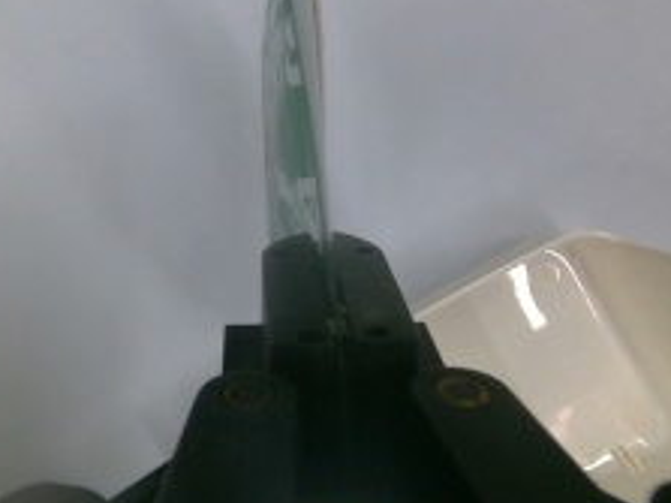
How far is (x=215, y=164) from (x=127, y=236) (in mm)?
62

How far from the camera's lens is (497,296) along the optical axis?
0.349m

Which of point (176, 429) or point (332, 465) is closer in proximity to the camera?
point (332, 465)

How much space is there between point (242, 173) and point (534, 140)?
150 millimetres

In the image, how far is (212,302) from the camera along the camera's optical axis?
1.152 ft

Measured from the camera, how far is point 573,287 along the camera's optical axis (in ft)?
1.149

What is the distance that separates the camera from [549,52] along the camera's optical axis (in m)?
0.339

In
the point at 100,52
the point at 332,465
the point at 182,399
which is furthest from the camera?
the point at 182,399

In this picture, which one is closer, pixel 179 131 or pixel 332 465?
pixel 332 465

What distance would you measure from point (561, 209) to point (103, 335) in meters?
0.253

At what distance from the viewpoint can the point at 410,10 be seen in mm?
333

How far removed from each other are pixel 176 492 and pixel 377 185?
0.296m

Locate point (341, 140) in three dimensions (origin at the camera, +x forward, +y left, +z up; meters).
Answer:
(0.342, -0.002, 0.058)

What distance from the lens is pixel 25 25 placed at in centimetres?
32.6

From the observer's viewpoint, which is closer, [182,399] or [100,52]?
[100,52]

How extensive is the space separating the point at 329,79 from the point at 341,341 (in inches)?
10.81

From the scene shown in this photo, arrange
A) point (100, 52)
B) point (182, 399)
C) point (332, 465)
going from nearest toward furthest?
point (332, 465), point (100, 52), point (182, 399)

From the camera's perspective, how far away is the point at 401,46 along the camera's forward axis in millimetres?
336

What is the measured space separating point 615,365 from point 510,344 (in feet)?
0.182

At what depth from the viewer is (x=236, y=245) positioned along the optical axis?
347 mm

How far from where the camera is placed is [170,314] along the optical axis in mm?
351

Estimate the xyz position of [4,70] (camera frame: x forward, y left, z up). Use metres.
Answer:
(0.329, 0.176, 0.096)

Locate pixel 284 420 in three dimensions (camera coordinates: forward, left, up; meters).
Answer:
(0.068, 0.006, -0.018)
